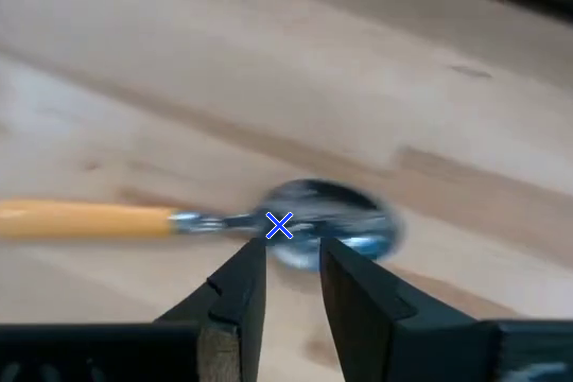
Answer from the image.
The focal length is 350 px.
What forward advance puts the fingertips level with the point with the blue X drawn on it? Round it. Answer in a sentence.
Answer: Along the tool axis, the point with the blue X drawn on it sits beyond the tool tip by 5 centimetres.
